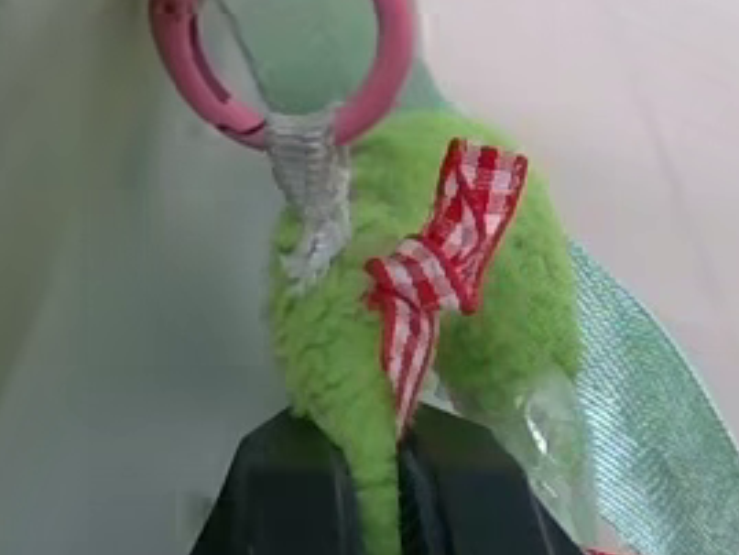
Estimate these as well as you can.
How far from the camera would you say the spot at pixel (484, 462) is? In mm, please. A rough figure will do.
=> 79 mm.
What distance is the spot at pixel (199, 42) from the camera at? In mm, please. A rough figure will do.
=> 92 mm.
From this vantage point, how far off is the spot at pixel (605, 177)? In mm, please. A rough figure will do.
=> 324 mm.
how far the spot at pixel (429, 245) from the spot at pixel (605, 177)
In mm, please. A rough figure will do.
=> 243 mm.
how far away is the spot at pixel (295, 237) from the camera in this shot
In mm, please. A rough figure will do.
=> 90 mm.
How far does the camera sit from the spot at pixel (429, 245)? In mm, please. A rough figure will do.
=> 91 mm.
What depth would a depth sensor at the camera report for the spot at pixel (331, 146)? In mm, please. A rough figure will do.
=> 93 mm.
